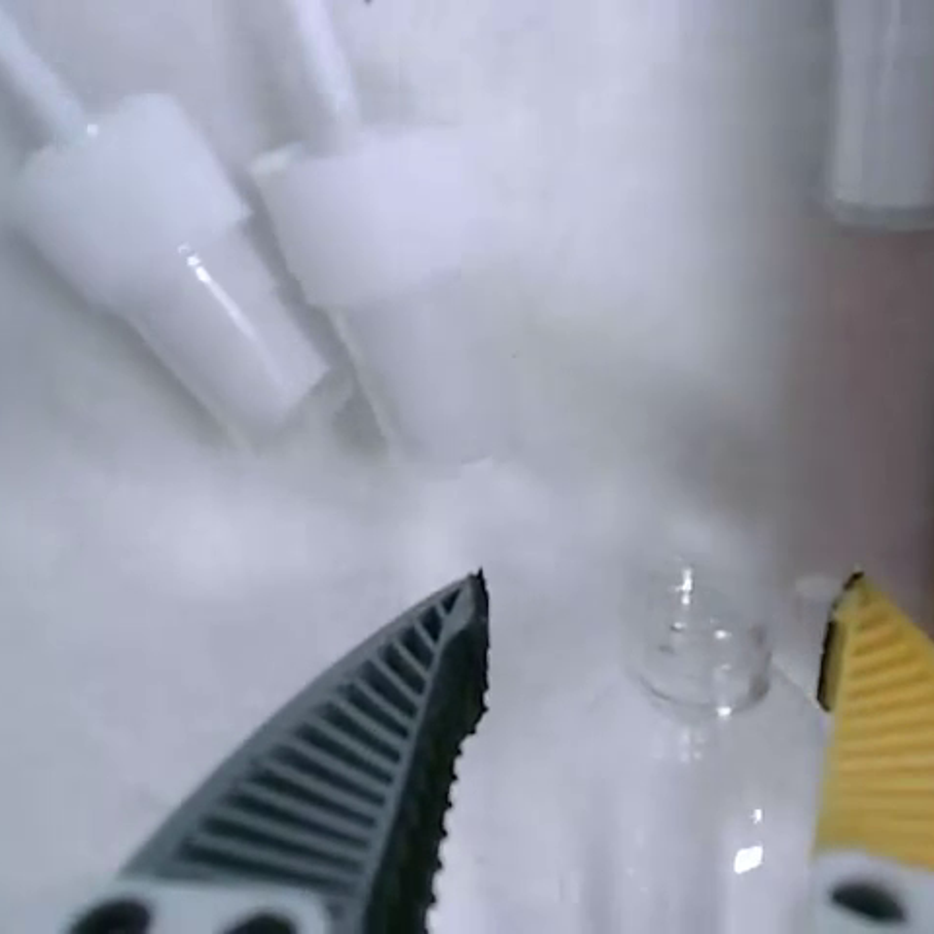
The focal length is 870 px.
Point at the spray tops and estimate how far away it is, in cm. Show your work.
Location: (168, 273)
Edges: (57, 270), (199, 135)
Apparent size = sqrt((199 - 57)^2 + (270 - 135)^2) = 196 px
Physical size ≈ 2.4 cm
Distance from the camera = focal length * physical size / apparent size = 870 * 2.4 / 196 = 10.7 cm
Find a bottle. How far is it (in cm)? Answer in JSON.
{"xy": [711, 781], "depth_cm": 16.2}
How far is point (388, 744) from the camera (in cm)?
9.6
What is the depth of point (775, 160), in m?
0.116
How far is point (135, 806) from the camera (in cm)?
16.1
